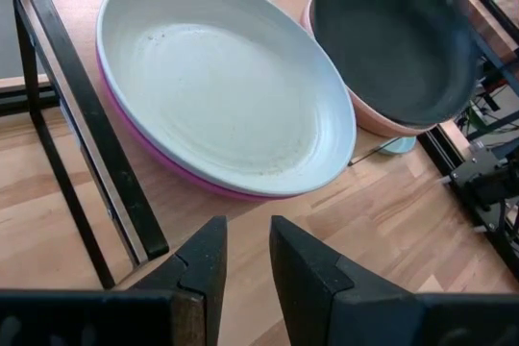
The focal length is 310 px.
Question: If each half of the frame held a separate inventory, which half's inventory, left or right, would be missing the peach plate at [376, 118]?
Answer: Left.

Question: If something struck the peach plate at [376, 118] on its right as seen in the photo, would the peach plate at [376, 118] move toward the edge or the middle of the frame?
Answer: The middle.

